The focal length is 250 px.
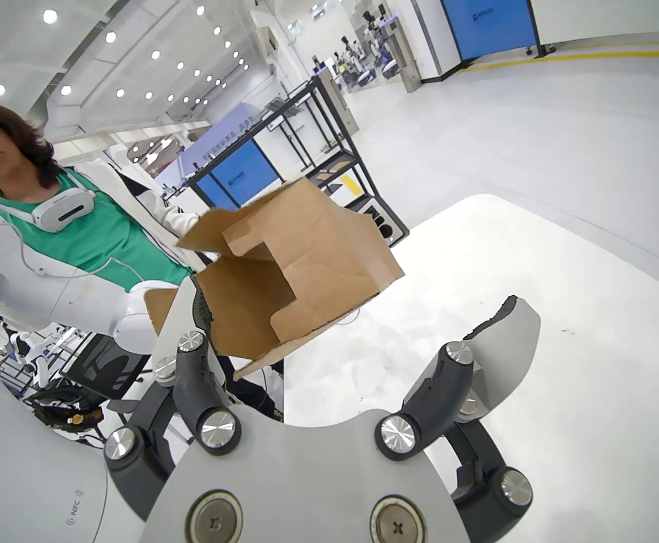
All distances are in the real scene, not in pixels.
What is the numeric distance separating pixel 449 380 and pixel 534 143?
213.3 centimetres

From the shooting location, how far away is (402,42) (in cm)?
335.2

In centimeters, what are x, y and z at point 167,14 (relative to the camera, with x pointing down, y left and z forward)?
(-360.2, 219.5, 333.8)

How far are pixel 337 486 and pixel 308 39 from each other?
227.68 inches

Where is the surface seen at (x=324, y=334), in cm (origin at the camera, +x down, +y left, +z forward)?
(16.4, -1.0, 56.0)

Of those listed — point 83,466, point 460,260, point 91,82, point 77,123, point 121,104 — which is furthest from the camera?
point 121,104

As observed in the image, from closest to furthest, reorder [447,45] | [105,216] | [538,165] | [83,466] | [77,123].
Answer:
[83,466]
[105,216]
[538,165]
[447,45]
[77,123]

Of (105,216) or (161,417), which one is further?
(105,216)

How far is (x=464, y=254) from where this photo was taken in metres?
0.48

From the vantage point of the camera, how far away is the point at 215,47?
4.44 meters

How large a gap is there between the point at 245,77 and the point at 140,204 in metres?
5.19

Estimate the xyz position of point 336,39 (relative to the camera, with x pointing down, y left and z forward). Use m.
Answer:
(-3.925, -0.312, 4.220)

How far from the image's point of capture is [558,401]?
0.26 m

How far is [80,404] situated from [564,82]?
418.0 cm

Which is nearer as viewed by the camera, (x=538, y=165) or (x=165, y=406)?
(x=165, y=406)

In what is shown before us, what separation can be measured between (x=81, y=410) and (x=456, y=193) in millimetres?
2833

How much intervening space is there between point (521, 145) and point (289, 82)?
14.025 feet

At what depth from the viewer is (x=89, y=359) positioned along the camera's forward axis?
0.97m

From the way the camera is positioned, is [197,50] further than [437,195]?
Yes

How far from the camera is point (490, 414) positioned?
0.29 m

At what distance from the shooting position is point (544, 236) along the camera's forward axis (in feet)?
1.33

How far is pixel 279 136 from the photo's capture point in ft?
11.48

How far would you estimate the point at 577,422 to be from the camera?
0.24m
